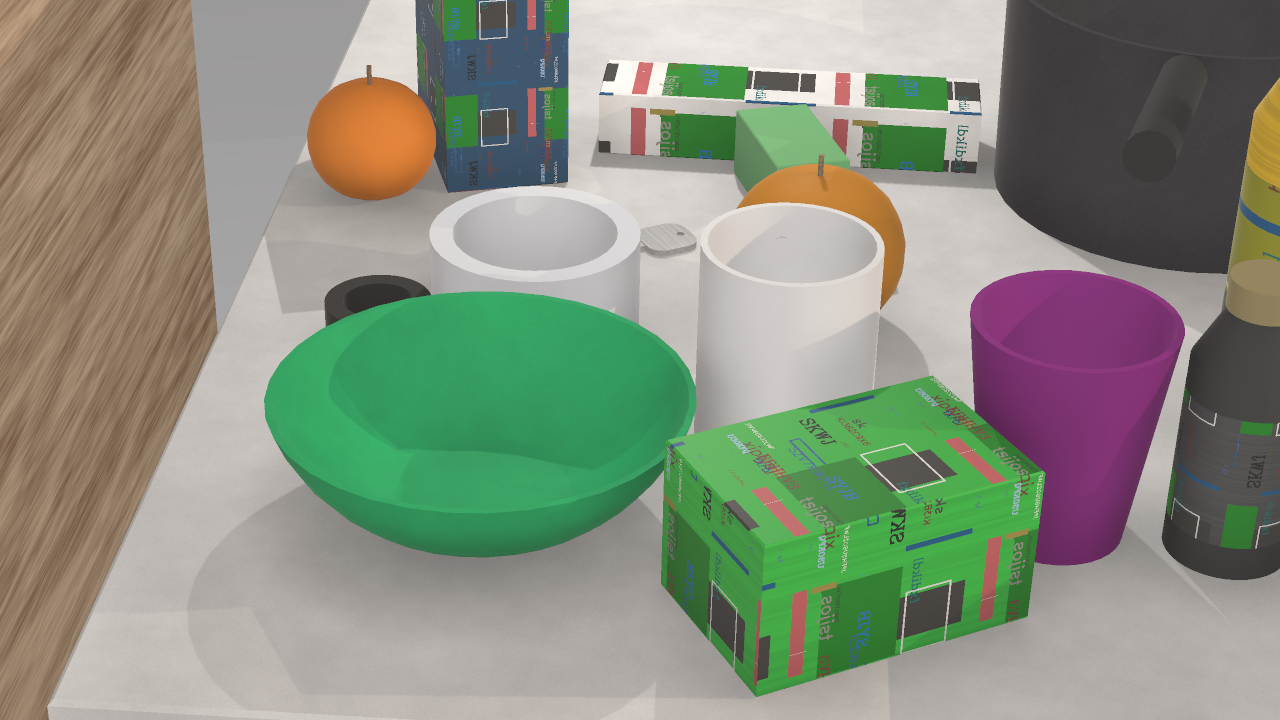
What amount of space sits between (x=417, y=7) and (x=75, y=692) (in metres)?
0.517

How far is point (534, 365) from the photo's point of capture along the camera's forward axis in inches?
40.26

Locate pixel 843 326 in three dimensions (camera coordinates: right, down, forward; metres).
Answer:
(0.082, -0.014, 0.953)

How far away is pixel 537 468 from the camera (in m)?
0.991

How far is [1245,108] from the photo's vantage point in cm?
111.7

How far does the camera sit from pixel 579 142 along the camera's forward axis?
50.52 inches

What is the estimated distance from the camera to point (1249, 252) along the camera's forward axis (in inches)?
39.44

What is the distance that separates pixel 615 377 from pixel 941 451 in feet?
0.567

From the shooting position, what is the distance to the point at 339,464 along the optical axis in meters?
0.971

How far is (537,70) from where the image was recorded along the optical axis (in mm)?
1203

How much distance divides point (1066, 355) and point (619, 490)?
0.662 ft

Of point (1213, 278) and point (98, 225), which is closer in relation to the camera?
point (1213, 278)

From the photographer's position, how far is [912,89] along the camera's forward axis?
4.150ft

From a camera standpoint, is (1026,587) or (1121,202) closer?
(1026,587)

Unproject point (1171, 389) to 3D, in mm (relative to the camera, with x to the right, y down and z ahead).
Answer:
(240, 13, 1065)

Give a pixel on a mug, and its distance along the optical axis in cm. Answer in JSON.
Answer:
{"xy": [782, 323], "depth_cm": 94.6}

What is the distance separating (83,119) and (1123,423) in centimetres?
112.9

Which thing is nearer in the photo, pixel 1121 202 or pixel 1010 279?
pixel 1010 279
